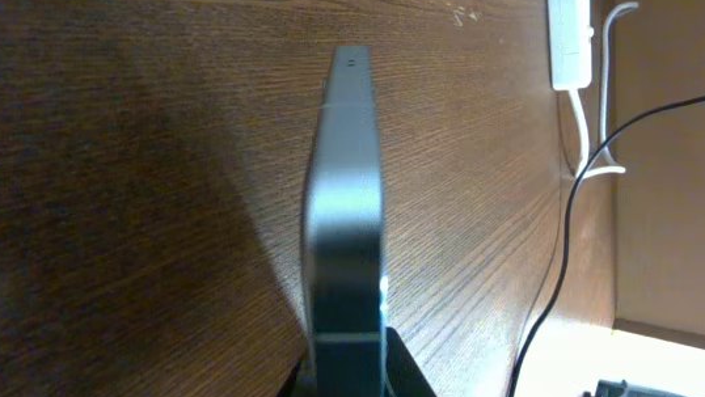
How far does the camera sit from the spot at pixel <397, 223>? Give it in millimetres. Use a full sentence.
Judging by eye, the spot at pixel <397, 223> is 186 millimetres from the camera.
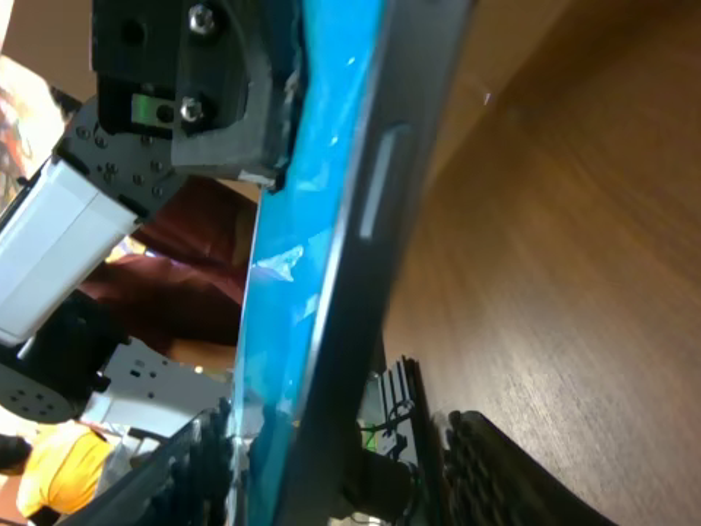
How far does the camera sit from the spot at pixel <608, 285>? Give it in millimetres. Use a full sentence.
Judging by eye, the spot at pixel <608, 285> is 444 millimetres from the camera.
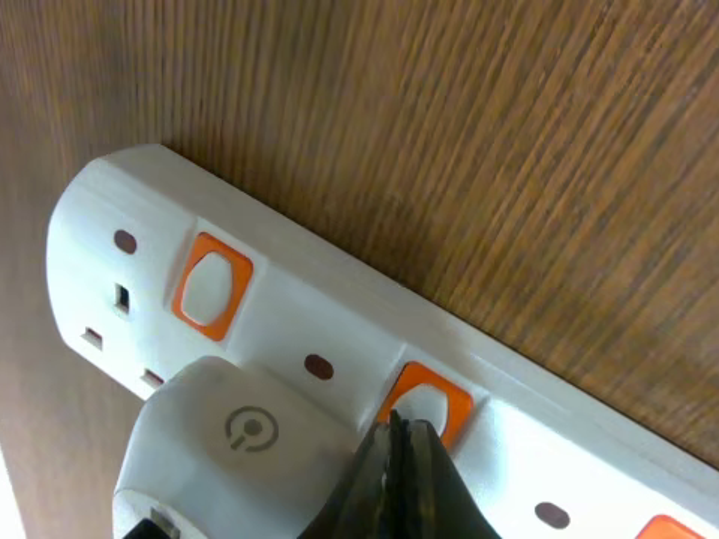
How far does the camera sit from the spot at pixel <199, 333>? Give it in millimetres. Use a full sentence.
Judging by eye, the spot at pixel <199, 333> is 115 millimetres from the camera.
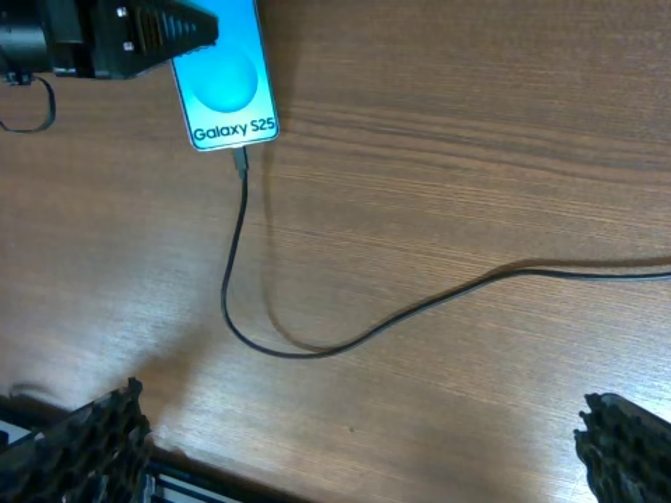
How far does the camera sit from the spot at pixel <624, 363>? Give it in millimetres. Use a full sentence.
Judging by eye, the spot at pixel <624, 363> is 305 millimetres from the camera.
